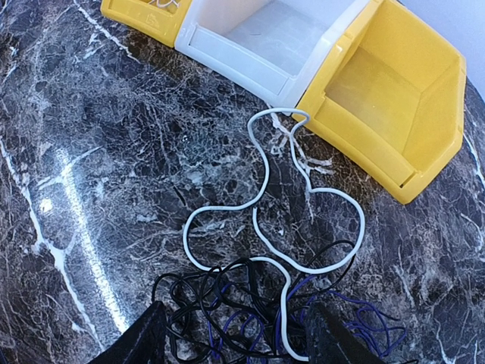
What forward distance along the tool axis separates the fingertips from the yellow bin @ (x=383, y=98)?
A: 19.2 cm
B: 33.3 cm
A
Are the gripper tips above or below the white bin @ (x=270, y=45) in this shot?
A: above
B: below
B
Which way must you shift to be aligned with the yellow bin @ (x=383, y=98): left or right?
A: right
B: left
A
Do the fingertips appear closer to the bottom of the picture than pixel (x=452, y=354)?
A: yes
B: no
B
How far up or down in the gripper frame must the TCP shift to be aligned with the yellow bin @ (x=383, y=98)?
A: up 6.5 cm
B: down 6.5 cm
A
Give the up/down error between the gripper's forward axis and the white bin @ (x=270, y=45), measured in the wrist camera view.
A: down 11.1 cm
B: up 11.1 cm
B
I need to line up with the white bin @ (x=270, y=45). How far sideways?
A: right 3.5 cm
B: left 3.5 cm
A
